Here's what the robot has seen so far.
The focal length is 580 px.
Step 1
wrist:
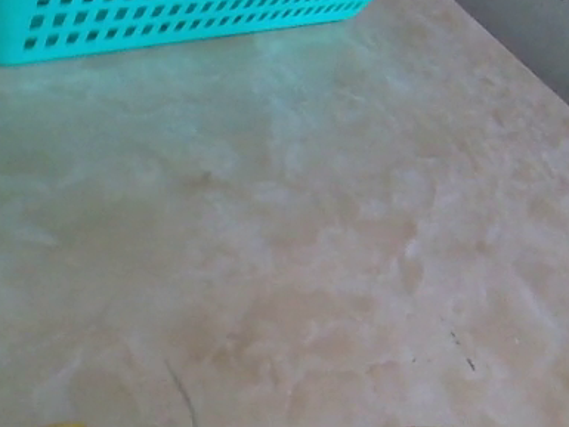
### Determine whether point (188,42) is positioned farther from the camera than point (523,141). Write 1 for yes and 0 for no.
0

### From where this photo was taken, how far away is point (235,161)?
Roughly 29.4 cm.

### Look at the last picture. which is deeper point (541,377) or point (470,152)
Point (470,152) sits farther back.

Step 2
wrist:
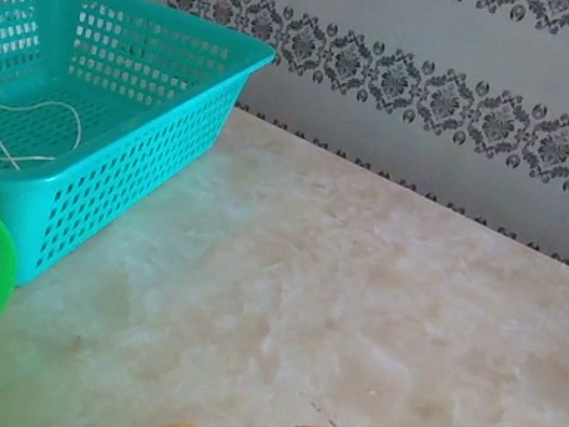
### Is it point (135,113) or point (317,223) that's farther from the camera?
Point (135,113) lies farther out.

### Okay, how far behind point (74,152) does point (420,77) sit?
My estimate is 34.9 cm.

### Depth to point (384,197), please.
Roughly 58.0 cm.

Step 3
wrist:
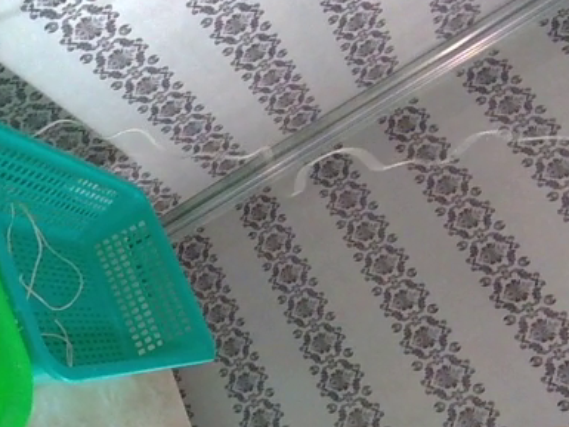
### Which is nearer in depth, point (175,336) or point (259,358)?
Should be point (175,336).

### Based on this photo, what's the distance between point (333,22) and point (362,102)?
They're about 17.5 cm apart.

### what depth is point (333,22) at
Its depth is about 78.2 cm.

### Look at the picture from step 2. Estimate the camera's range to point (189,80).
56.4 cm, roughly.

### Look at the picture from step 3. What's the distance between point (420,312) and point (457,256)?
It comes to 9.4 cm.

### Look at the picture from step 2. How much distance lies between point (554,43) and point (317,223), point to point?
I get 29.0 cm.

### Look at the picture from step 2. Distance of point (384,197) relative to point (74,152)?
It comes to 35.2 cm.

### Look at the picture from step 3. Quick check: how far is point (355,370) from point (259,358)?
Somewhere around 14.8 cm.

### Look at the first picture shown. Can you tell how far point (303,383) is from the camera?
Somewhere near 23.1 cm.

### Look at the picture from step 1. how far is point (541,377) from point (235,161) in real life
Estimated: 18.7 cm.

